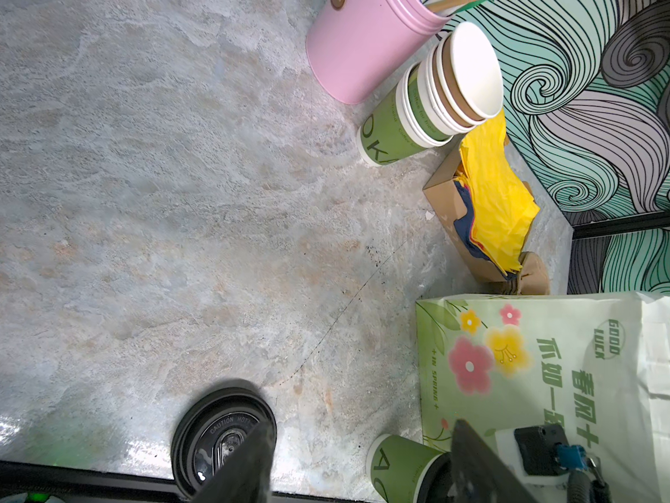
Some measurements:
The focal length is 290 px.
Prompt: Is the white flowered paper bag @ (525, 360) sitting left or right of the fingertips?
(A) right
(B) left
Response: A

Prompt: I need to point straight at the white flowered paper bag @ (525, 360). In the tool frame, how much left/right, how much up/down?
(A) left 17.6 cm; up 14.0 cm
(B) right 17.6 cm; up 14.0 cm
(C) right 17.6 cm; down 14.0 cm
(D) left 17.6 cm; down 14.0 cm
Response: C

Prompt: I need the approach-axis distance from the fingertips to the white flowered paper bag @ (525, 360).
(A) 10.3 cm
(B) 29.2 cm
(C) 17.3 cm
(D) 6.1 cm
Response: C

